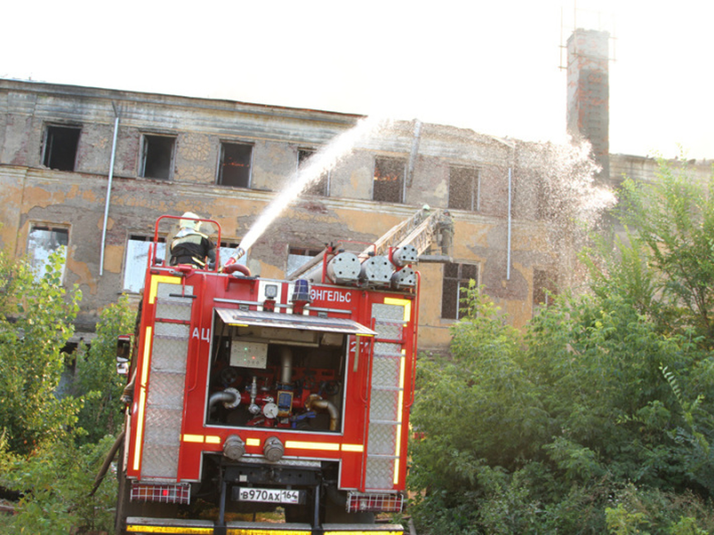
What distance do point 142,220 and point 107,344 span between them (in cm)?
446

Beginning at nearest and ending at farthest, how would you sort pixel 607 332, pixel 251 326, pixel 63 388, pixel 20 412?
1. pixel 251 326
2. pixel 607 332
3. pixel 20 412
4. pixel 63 388

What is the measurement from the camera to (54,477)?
8.22m

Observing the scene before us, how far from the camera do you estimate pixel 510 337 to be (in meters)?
10.3

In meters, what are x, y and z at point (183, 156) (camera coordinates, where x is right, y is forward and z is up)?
(-4.82, 19.39, 3.09)

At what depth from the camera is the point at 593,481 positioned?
7.75 metres

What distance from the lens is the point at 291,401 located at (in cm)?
725

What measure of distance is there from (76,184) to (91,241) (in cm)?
165

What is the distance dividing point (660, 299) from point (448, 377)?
10.2ft

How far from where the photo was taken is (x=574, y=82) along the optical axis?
20.5 meters

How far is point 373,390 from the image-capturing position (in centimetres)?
719

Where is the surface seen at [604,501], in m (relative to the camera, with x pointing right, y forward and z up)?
(2.64, 7.43, -2.49)

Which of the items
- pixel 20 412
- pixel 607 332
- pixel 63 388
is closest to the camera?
pixel 607 332

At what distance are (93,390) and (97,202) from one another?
5795 millimetres

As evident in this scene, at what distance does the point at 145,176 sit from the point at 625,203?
546 inches

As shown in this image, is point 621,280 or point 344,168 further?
point 344,168

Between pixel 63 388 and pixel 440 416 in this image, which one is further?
pixel 63 388

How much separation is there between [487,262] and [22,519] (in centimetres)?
1511

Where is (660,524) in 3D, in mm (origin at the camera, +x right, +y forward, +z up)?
(2966, 6840, -2513)

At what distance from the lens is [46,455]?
30.9 feet

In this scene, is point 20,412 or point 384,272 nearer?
point 384,272

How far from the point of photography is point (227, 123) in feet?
64.5

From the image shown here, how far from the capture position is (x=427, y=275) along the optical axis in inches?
773
